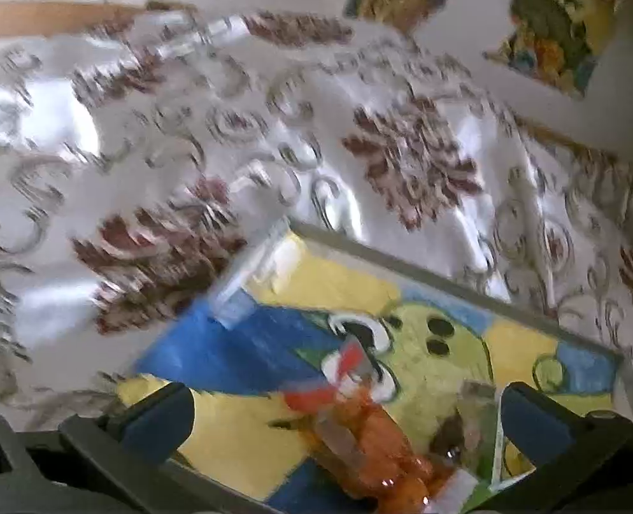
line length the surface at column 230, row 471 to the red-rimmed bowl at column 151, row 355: Not in this picture.
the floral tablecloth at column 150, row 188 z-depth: 43 cm.
